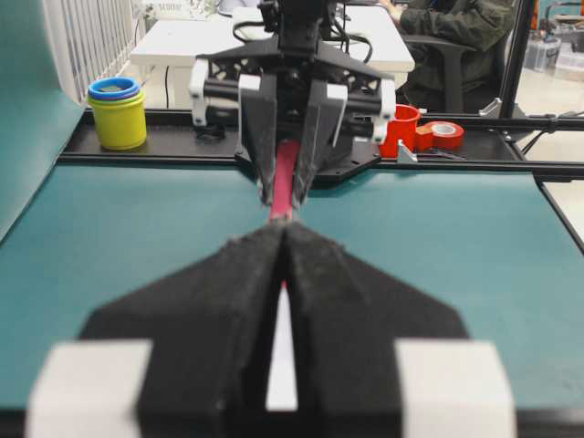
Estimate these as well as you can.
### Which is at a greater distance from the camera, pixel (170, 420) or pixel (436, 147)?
pixel (436, 147)

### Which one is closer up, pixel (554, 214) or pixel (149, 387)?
pixel (149, 387)

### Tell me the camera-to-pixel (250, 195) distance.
745 millimeters

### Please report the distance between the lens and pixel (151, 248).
649 millimeters

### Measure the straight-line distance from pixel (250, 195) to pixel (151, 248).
156 millimeters

